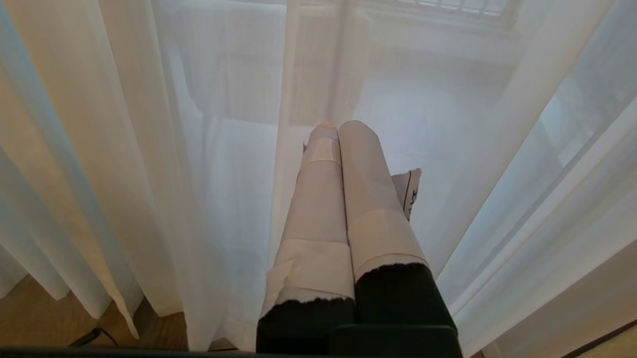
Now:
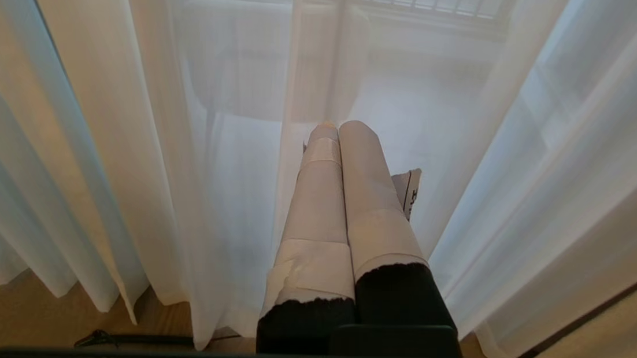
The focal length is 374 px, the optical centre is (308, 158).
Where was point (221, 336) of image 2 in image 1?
[218, 348]
